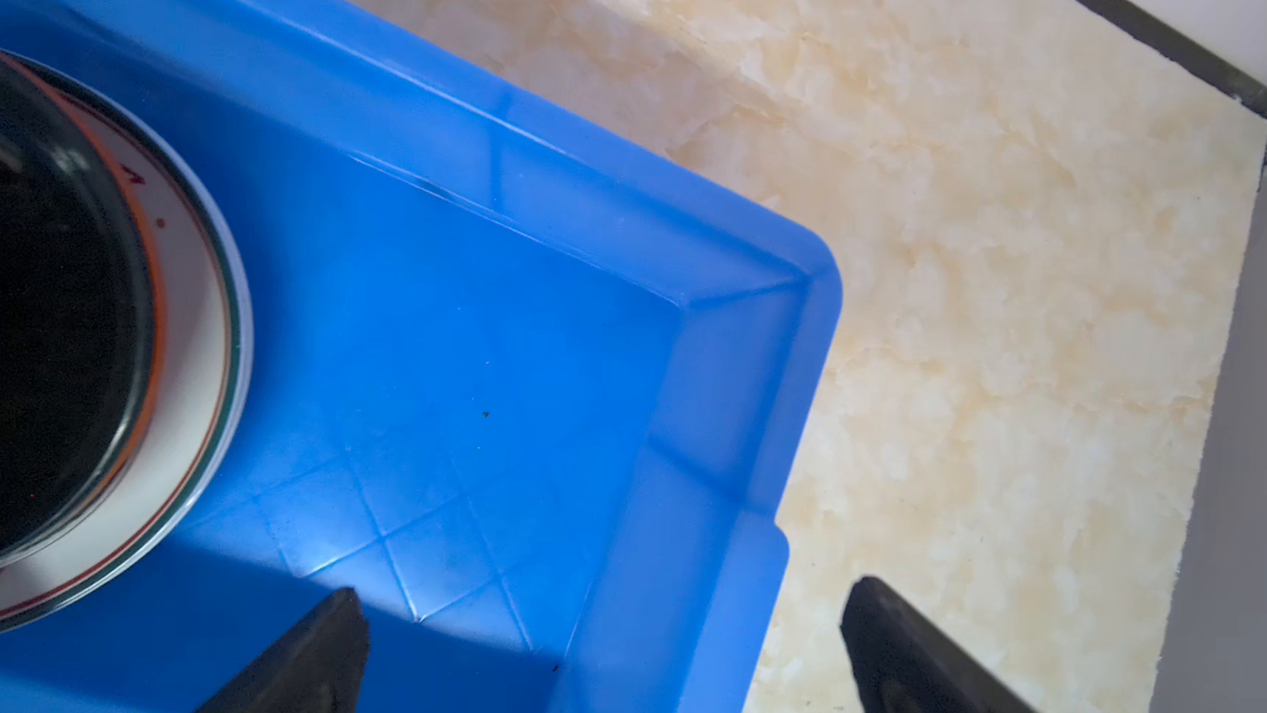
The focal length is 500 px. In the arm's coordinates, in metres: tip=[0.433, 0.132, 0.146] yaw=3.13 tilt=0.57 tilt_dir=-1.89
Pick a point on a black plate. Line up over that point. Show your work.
Black plate: at (37, 315)
Where the gripper would land: (546, 469)
Error right in the picture: about -0.156 m
Error up in the picture: about 0.058 m
Picture right, in the arm's axes = (cos(yaw), sin(yaw)) = (cos(3.13), sin(3.13)) = (-1.000, 0.012)
Picture up, in the arm's axes = (-sin(yaw), cos(yaw)) = (-0.012, -1.000)
Move = error right * picture right + error up * picture up = -0.156 * (-1.000, 0.012) + 0.058 * (-0.012, -1.000) = (0.155, -0.060) m
New position = tip + move = (0.433, 0.132) + (0.155, -0.060) = (0.588, 0.072) m
Length of the move = sqrt(0.155^2 + (-0.060)^2) = 0.166 m
Lined up before the move (within 0.02 m)? 0.166 >= 0.02, so no
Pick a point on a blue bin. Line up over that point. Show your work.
Blue bin: at (544, 326)
Where the gripper would land: (546, 469)
Error right in the picture: about -0.001 m
Error up in the picture: about 0.059 m
Picture right, in the arm's axes = (cos(yaw), sin(yaw)) = (cos(3.13), sin(3.13)) = (-1.000, 0.012)
Picture up, in the arm's axes = (-sin(yaw), cos(yaw)) = (-0.012, -1.000)
Move = error right * picture right + error up * picture up = -0.001 * (-1.000, 0.012) + 0.059 * (-0.012, -1.000) = (0.000, -0.059) m
New position = tip + move = (0.433, 0.132) + (0.000, -0.059) = (0.433, 0.073) m
Length of the move = sqrt(0.000^2 + (-0.059)^2) = 0.059 m
Lined up before the move (within 0.02 m)? 0.059 >= 0.02, so no
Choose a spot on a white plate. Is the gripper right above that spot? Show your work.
White plate: at (66, 579)
Where the gripper would land: (546, 469)
Error right in the picture: about -0.162 m
Error up in the picture: about -0.024 m
Picture right, in the arm's axes = (cos(yaw), sin(yaw)) = (cos(3.13), sin(3.13)) = (-1.000, 0.012)
Picture up, in the arm's axes = (-sin(yaw), cos(yaw)) = (-0.012, -1.000)
Move = error right * picture right + error up * picture up = -0.162 * (-1.000, 0.012) + (-0.024) * (-0.012, -1.000) = (0.162, 0.022) m
New position = tip + move = (0.433, 0.132) + (0.162, 0.022) = (0.595, 0.154) m
Length of the move = sqrt(0.162^2 + 0.022^2) = 0.163 m
Lined up (within 0.02 m)? 0.163 >= 0.02, so no
